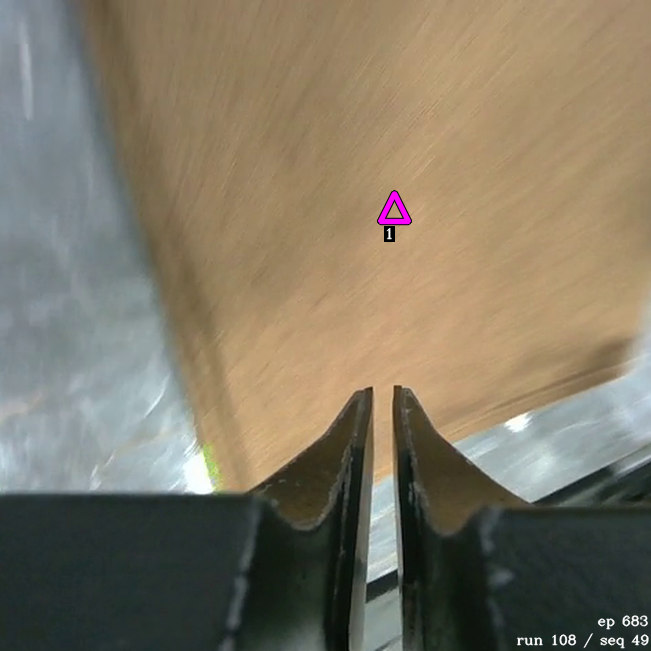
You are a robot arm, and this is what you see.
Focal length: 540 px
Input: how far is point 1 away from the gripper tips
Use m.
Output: Point 1 lies roughly 0.073 m from the fingertips.
